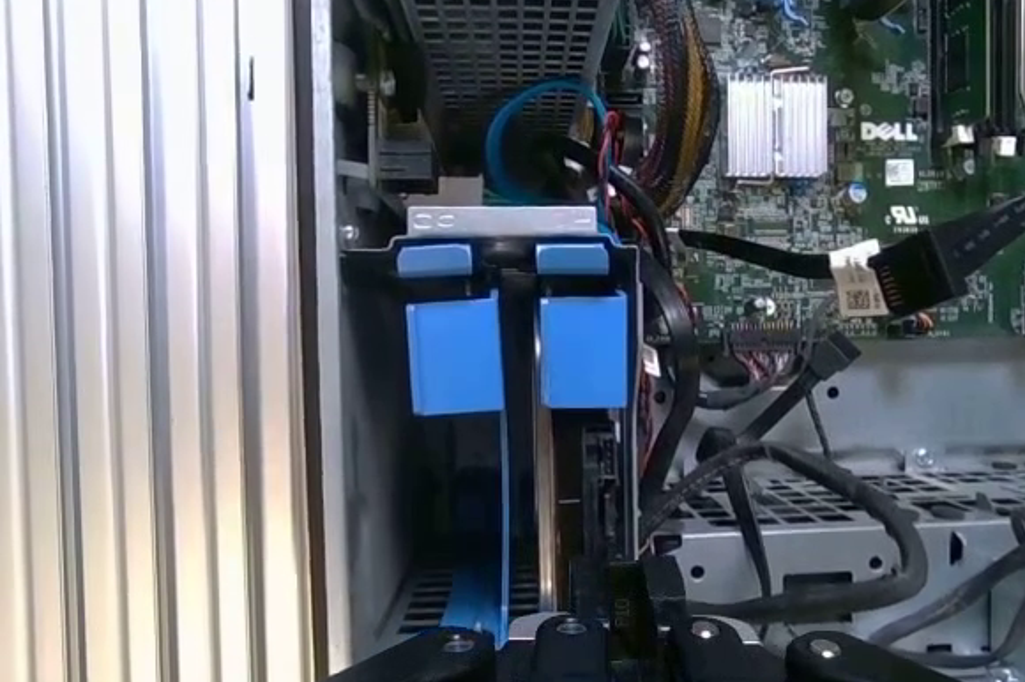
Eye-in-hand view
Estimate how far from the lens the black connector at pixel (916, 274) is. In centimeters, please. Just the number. 13.1
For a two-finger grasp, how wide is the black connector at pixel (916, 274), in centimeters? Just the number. 1.3
